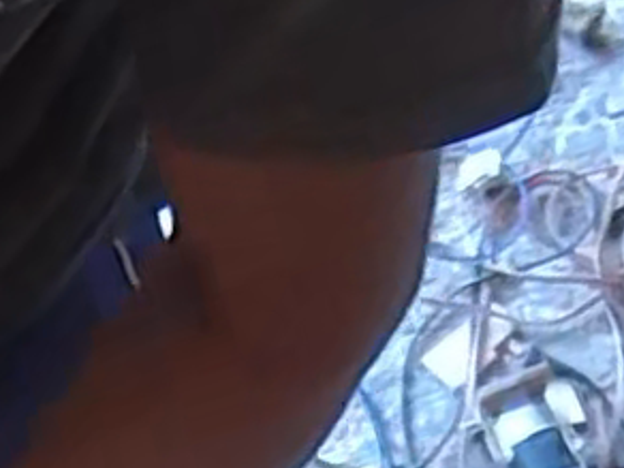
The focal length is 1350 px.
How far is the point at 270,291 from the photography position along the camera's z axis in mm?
371

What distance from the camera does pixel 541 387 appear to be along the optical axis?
136.3cm

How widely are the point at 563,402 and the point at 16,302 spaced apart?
1031mm

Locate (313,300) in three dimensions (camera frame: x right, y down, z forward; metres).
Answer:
(0.000, 0.018, 0.375)

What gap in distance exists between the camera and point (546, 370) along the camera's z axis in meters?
1.381

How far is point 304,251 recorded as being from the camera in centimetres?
36.9

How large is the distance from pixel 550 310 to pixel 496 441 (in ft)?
0.622

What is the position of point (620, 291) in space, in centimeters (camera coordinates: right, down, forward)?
(33.5, 6.3, 147.8)

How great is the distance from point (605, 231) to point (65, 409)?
1.175 meters

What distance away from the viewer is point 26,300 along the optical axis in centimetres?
41.6

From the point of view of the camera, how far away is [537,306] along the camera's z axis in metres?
1.474

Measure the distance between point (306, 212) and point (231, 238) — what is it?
0.89 inches

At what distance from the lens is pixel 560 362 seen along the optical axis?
1445mm

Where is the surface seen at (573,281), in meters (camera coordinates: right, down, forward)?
(0.286, 0.051, 1.485)

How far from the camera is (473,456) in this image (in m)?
1.355

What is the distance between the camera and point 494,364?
1408 millimetres
